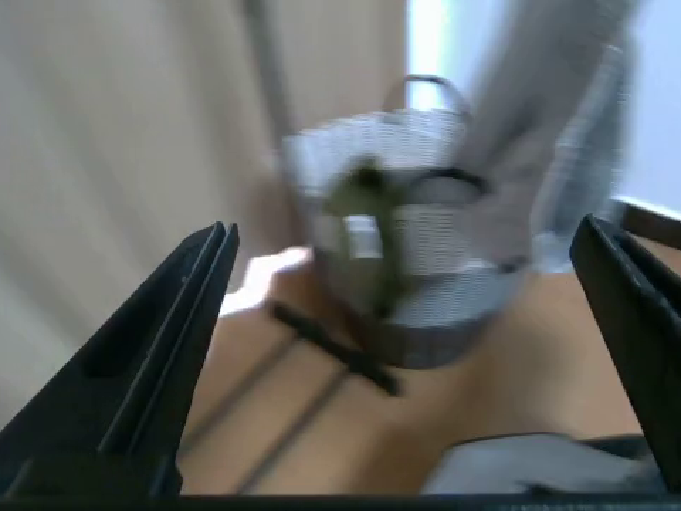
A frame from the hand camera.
How much farther from the camera is the spot at (x=266, y=281) than the spot at (x=463, y=376)? Answer: 20.2 cm
How much farther from the camera is the spot at (x=264, y=406) than the spot at (x=117, y=84)? Answer: 24.1 cm
Work out how far the spot at (x=646, y=117) is from the camera's viewpoint. Answer: 106.3 cm
